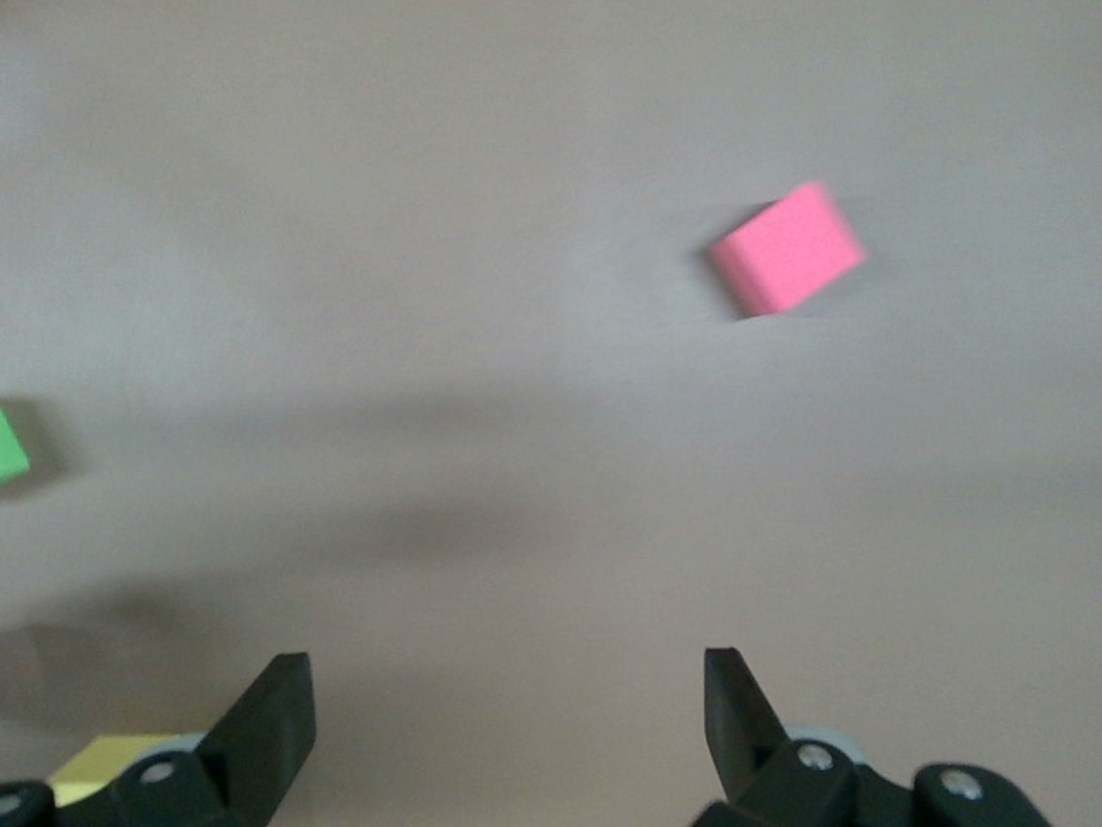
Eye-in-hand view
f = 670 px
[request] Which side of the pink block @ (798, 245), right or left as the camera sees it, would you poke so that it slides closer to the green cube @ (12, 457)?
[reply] right
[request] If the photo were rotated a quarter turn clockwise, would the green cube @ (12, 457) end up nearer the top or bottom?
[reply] top
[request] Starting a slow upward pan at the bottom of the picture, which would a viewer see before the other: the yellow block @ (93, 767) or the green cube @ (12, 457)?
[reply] the yellow block
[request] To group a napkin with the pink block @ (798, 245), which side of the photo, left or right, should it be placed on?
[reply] right
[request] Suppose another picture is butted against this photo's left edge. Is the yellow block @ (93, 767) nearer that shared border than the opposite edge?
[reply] yes
